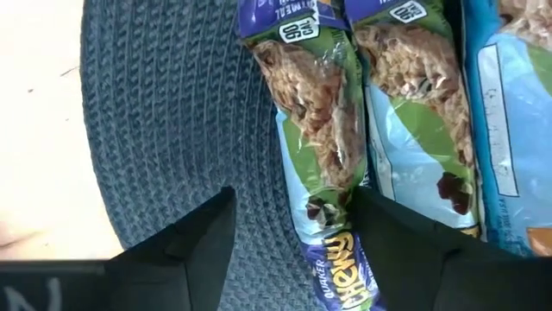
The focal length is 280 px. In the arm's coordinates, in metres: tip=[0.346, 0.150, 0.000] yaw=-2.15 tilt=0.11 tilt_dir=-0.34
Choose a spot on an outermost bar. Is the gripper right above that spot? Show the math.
Outermost bar: at (323, 155)
Where the gripper would land: (301, 201)
Gap right in the picture ≈ 0.005 m
Gap up in the picture ≈ 0.023 m
Picture right, in the arm's axes = (cos(yaw), sin(yaw)) = (cos(-2.15), sin(-2.15)) = (-0.547, -0.837)
Picture up, in the arm's axes = (-sin(yaw), cos(yaw)) = (0.837, -0.547)
Move = gap right * picture right + gap up * picture up = 0.005 * (-0.547, -0.837) + 0.023 * (0.837, -0.547) = (0.017, -0.017) m
Target = tip + move = (0.346, 0.150) + (0.017, -0.017) = (0.363, 0.133) m
Length of the move = sqrt(0.017^2 + (-0.017)^2) = 0.024 m
Lined up (within 0.02 m)? 0.024 >= 0.02, so no
